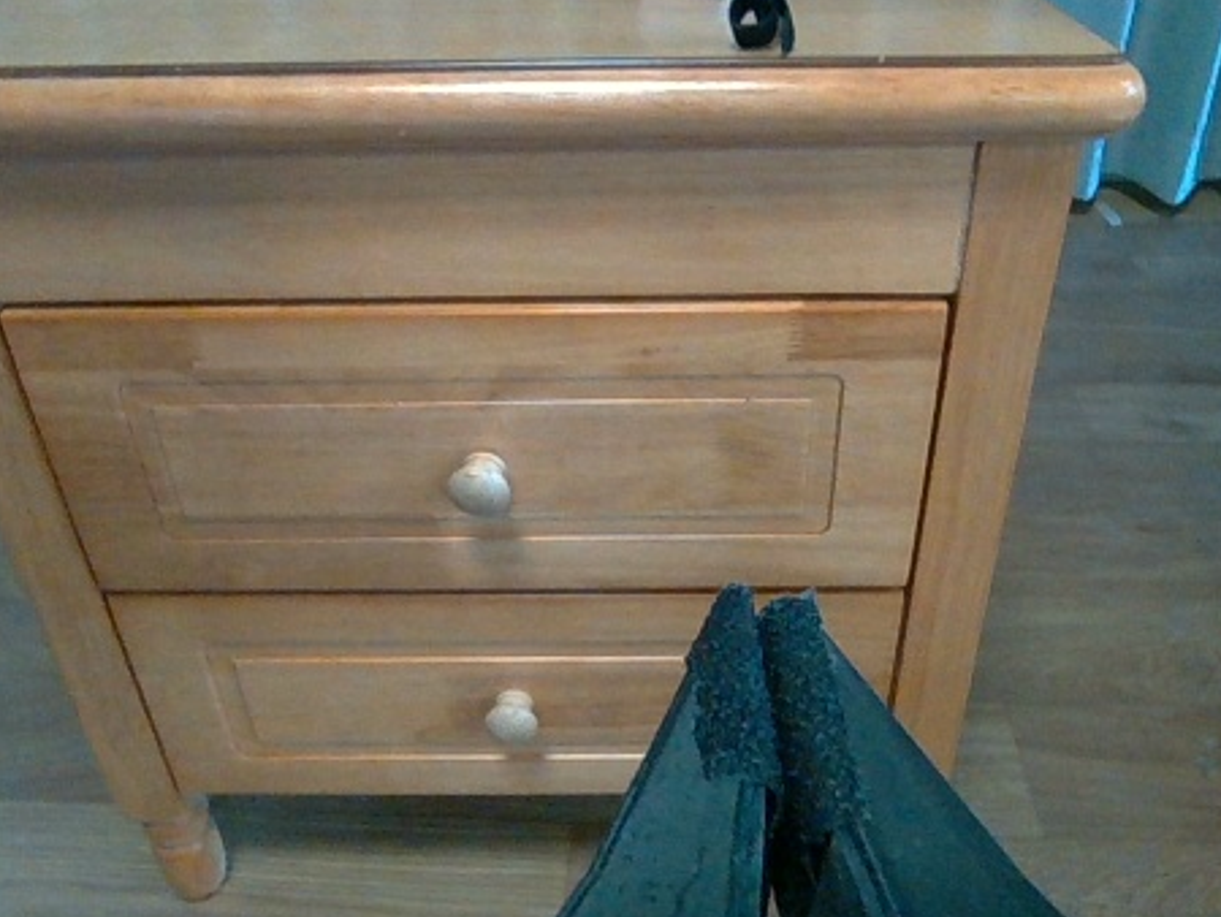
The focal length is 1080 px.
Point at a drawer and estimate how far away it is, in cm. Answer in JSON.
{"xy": [272, 449], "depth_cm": 44.2}
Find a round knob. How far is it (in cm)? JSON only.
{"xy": [476, 489], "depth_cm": 42.9}
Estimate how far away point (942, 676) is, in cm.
51.3
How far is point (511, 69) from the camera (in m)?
0.359
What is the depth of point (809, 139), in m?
0.365
